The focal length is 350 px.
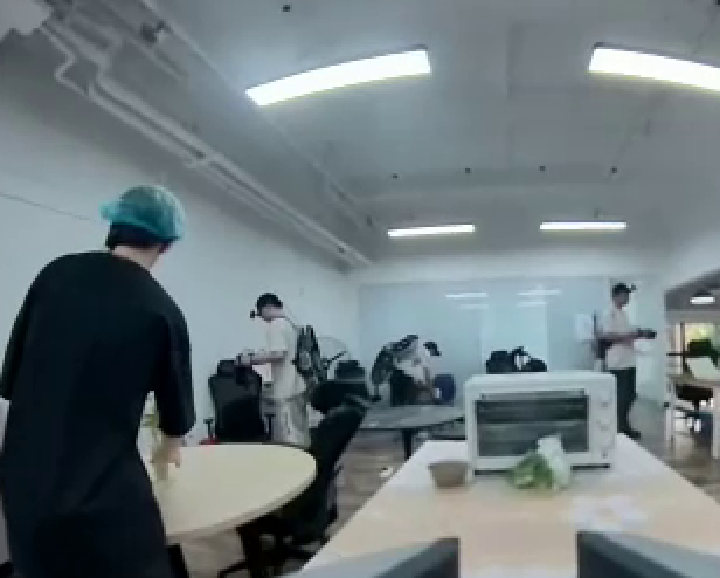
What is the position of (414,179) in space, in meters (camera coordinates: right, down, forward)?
(0.737, -1.630, 5.289)

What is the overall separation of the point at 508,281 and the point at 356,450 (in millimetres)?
3432

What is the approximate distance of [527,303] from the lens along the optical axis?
5.152 meters

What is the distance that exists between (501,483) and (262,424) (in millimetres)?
3072

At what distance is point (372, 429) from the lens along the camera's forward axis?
1851 millimetres

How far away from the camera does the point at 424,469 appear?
958 millimetres

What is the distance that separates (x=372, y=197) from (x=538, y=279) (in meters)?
2.884

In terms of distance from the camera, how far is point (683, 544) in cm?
30.3

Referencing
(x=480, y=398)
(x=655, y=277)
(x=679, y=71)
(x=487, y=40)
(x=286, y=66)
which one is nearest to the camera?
(x=480, y=398)

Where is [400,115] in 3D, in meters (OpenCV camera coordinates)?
(0.348, -1.909, 3.909)

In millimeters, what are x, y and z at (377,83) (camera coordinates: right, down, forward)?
(55, -1993, 3431)

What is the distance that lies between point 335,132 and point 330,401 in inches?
140.77

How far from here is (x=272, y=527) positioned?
142.2 cm

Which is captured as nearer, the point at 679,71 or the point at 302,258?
the point at 679,71

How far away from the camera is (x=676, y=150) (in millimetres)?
3321

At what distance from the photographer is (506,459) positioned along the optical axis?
2.654 ft

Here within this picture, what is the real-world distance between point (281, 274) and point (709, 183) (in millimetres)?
5903

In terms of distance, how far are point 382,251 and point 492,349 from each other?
97.81 inches

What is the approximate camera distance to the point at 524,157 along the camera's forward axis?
4.378 m

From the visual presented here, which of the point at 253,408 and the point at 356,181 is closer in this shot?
the point at 253,408

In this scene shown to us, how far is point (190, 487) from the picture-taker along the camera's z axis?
1.000m

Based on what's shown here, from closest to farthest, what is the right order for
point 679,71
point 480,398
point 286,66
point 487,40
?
point 480,398
point 679,71
point 487,40
point 286,66

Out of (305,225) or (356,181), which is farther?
(356,181)
